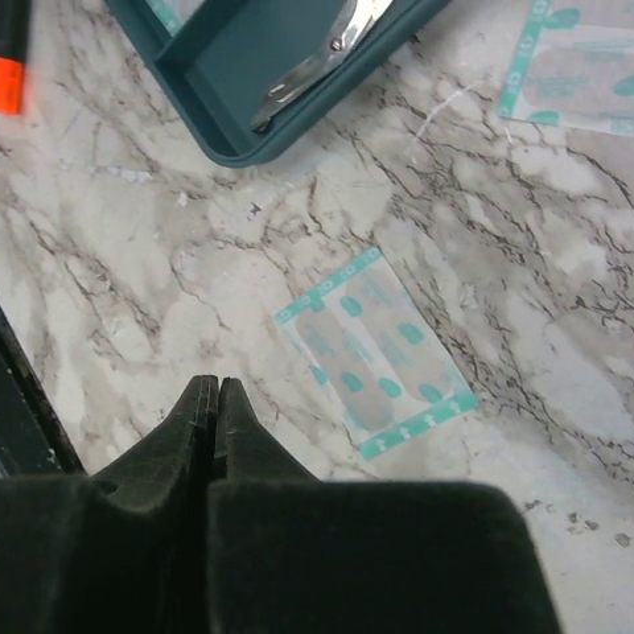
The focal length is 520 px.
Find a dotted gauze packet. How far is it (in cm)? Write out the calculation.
Pixel: (370, 349)
Edges: (326, 281), (423, 432)
Span in the image = √((423 - 326)² + (432 - 281)²) = 179 px
True span ≈ 8.8 cm
Depth = focal length × true span / span in the image = 520 × 8.8 / 179 = 25.6 cm
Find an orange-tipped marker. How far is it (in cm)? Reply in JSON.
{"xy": [8, 25], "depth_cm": 32.2}
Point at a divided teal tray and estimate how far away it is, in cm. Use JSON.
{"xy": [234, 46], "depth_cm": 26.7}
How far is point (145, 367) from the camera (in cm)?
32.7
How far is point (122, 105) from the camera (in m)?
0.307
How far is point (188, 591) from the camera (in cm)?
6.6
